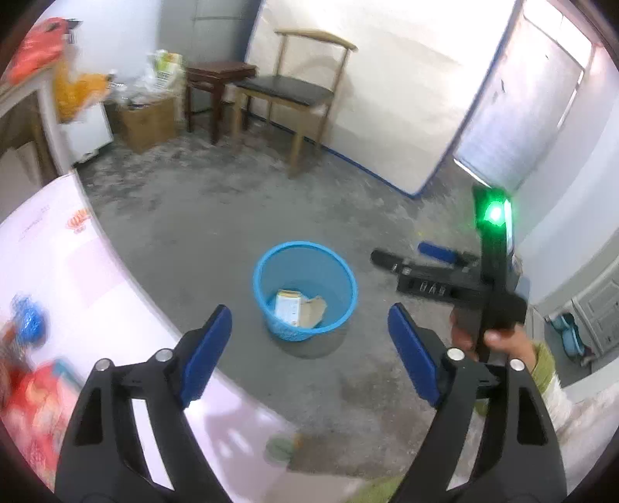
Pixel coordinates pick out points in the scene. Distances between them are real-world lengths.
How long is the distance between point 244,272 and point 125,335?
2.009 feet

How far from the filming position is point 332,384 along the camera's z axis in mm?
618

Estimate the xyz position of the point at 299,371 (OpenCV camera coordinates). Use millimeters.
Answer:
(-34, 360, 624)

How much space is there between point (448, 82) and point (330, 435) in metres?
1.517

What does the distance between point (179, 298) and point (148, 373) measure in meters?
0.709

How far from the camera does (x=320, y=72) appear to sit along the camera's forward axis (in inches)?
43.43

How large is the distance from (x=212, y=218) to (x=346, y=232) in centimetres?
55.8

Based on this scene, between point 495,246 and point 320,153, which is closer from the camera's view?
point 495,246

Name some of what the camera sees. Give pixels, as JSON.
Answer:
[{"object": "table", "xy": [97, 279]}, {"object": "red packet", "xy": [35, 402]}]

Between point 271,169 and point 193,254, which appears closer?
point 193,254

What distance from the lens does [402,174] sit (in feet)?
4.081

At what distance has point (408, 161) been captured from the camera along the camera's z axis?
1.182m

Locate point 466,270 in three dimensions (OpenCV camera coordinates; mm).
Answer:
(126, 19, 162)

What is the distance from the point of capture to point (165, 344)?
18.2cm

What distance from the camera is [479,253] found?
3.836 feet

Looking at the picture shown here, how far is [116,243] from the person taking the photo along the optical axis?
699mm

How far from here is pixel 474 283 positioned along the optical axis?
0.148 metres

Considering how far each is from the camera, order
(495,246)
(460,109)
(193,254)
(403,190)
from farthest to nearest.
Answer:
(403,190), (460,109), (193,254), (495,246)
